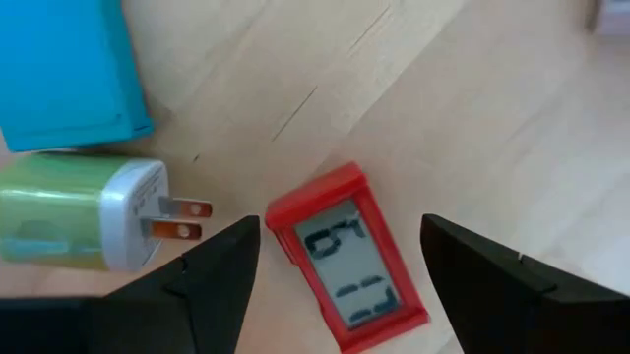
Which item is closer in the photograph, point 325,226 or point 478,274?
point 478,274

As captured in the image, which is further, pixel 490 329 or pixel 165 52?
pixel 165 52

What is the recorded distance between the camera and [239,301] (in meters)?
0.086

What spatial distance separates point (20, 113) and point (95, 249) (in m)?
0.042

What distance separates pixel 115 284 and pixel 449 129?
13.2cm

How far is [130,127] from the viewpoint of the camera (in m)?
0.090

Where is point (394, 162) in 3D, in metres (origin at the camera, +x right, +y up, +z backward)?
(0.028, 0.004, -0.113)

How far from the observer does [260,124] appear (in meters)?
0.106

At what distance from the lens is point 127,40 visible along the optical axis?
0.309ft

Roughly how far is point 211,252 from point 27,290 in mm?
88

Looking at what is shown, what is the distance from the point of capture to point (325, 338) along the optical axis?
128 millimetres

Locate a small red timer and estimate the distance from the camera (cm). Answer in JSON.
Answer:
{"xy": [346, 258], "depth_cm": 11.2}

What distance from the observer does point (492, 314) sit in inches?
2.77

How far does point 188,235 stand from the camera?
96 millimetres

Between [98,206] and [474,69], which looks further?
[474,69]

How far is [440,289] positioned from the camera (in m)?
0.093

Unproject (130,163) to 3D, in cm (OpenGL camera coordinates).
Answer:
(-5.4, 0.3, -9.4)

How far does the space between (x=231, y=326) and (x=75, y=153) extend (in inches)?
2.79
